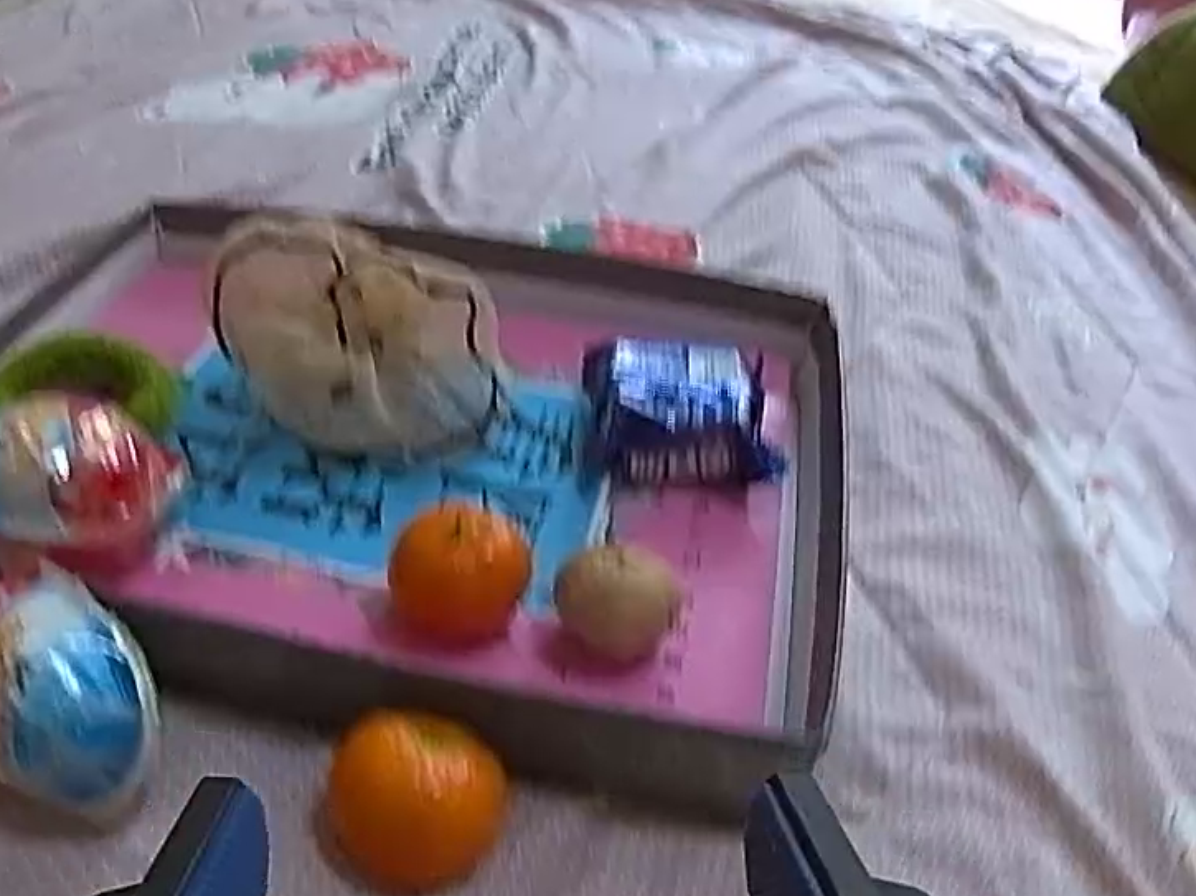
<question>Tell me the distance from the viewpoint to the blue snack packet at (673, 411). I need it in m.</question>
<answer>around 0.319 m</answer>
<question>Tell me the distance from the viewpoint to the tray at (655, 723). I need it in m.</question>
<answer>around 0.225 m</answer>
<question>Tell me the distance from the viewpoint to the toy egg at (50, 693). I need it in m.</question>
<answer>around 0.202 m</answer>
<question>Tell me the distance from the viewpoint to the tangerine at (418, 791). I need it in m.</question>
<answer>around 0.214 m</answer>
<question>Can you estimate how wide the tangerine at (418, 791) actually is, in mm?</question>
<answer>around 40 mm</answer>
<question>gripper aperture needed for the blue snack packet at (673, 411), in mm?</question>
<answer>around 56 mm</answer>
